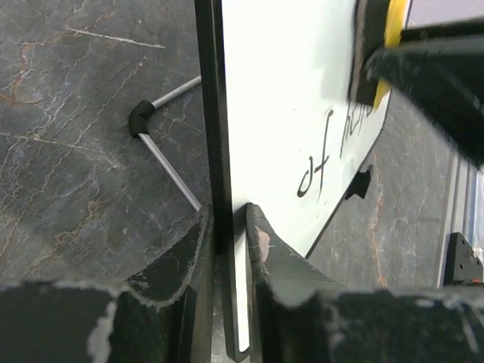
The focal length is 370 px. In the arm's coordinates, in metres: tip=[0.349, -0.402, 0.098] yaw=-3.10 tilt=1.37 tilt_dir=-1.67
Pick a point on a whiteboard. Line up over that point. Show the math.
Whiteboard: at (277, 89)
Going straight down, the gripper lands at: (143, 253)
Error right in the picture: about -0.004 m
Error up in the picture: about 0.036 m
Picture right, in the arm's axes = (cos(yaw), sin(yaw)) = (cos(-3.10), sin(-3.10)) = (-0.999, -0.042)
Picture up, in the arm's axes = (-sin(yaw), cos(yaw)) = (0.042, -0.999)
Move = error right * picture right + error up * picture up = -0.004 * (-0.999, -0.042) + 0.036 * (0.042, -0.999) = (0.006, -0.036) m
Target = tip + move = (0.349, -0.402) + (0.006, -0.036) = (0.355, -0.438) m
Distance to move = sqrt(0.006^2 + (-0.036)^2) = 0.036 m
Lined up already (within 0.02 m)? 0.036 >= 0.02, so no
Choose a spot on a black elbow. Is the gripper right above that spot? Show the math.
Black elbow: at (139, 119)
Going straight down, the gripper lands at: (143, 253)
Error right in the picture: about -0.014 m
Error up in the picture: about 0.084 m
Picture right, in the arm's axes = (cos(yaw), sin(yaw)) = (cos(-3.10), sin(-3.10)) = (-0.999, -0.042)
Picture up, in the arm's axes = (-sin(yaw), cos(yaw)) = (0.042, -0.999)
Move = error right * picture right + error up * picture up = -0.014 * (-0.999, -0.042) + 0.084 * (0.042, -0.999) = (0.018, -0.083) m
Target = tip + move = (0.349, -0.402) + (0.018, -0.083) = (0.367, -0.485) m
Distance to move = sqrt(0.018^2 + (-0.083)^2) = 0.085 m
Lined up (within 0.02 m)? 0.085 >= 0.02, so no
